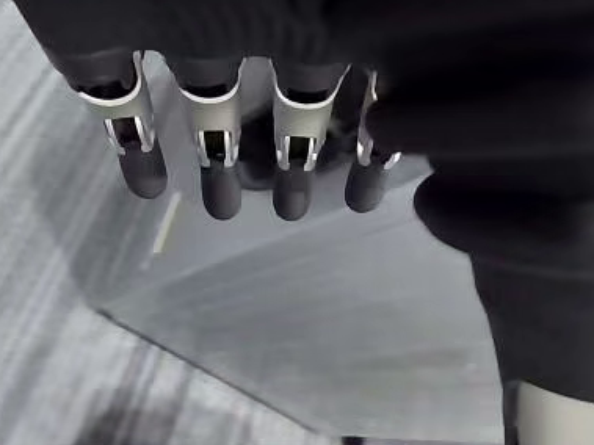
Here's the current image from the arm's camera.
Between pixel [19, 138] and pixel [384, 287], what's closest to the camera? Answer: pixel [384, 287]
How far away from the viewer does pixel [358, 312] sit? Answer in cm. Answer: 48.3
For pixel [282, 148] and pixel [312, 282], which is farther from the camera? Answer: pixel [312, 282]
Which is the far one, pixel [306, 417] or pixel [140, 345]? Answer: pixel [306, 417]
